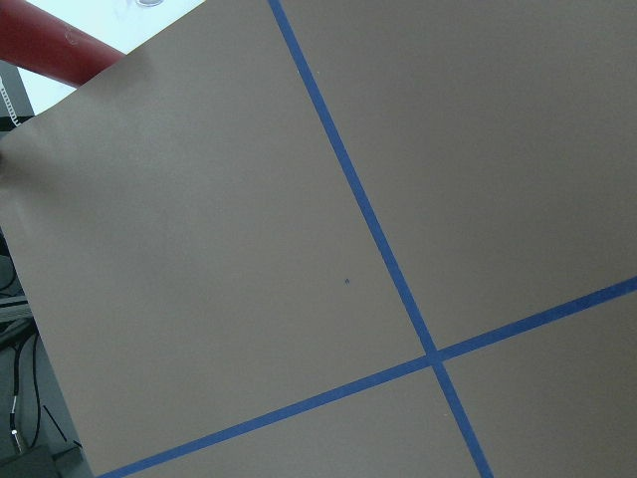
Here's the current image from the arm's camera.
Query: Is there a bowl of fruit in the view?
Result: No, there isn't.
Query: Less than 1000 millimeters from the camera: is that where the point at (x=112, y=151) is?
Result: Yes.
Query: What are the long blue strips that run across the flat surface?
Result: They look like lines of blue tape.
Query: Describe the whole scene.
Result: A plain grey-brown flat surface fills most of the view, with two blue lines crossing toward the lower right. Part of a smooth red object shows at the top left beside a bright white area. Along the left edge, past the surface, there are some dark cables and grey items.
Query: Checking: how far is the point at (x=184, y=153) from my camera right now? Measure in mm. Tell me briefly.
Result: The point at (x=184, y=153) lies at roughly 472 millimeters from the camera.
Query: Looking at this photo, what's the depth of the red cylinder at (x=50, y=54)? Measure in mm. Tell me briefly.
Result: From the viewpoint of this photo, the red cylinder at (x=50, y=54) is 458 millimeters away.
